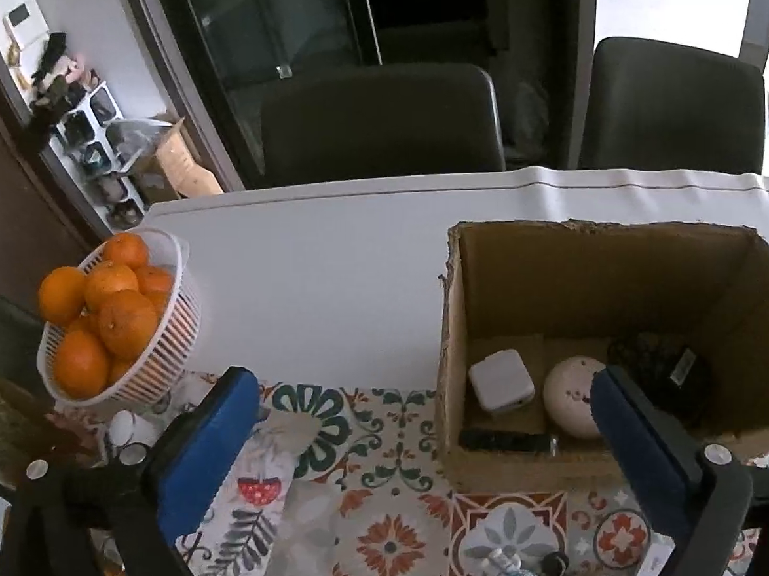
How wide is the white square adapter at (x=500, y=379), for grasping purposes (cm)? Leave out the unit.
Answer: 4.6
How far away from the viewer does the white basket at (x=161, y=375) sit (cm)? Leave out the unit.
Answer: 34.7
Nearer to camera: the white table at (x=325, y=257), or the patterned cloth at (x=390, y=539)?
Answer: patterned cloth
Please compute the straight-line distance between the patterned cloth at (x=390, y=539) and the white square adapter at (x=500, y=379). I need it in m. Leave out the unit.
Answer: 0.160
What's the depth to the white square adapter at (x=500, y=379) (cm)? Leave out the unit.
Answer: 30.1
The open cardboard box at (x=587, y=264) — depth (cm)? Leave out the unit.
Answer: 26.9
